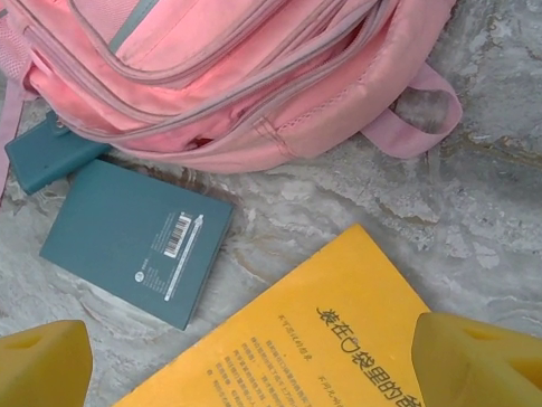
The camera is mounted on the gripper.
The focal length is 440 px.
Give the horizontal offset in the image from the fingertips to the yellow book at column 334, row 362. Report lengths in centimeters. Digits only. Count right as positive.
5.1
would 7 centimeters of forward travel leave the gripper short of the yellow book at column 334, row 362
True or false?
True
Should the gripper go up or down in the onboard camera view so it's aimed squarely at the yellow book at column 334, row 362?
down
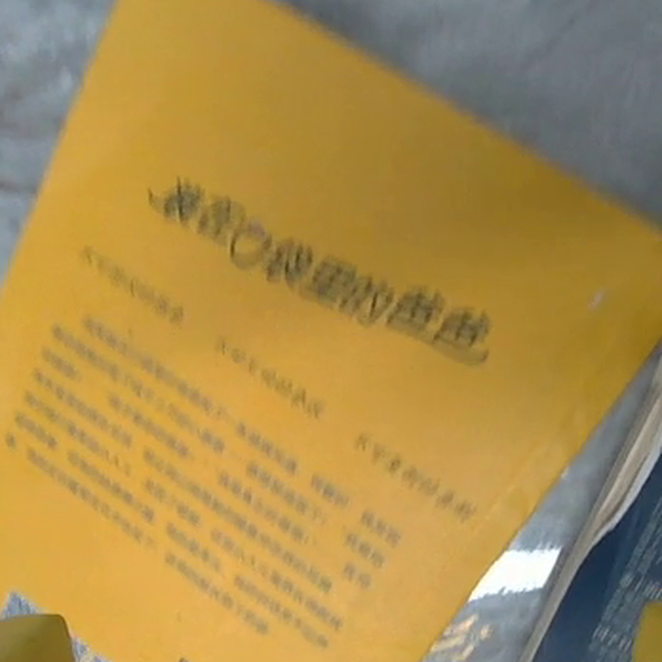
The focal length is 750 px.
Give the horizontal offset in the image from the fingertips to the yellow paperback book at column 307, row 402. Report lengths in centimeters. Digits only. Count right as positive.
-1.0
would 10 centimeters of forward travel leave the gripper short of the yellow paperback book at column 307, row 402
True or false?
False
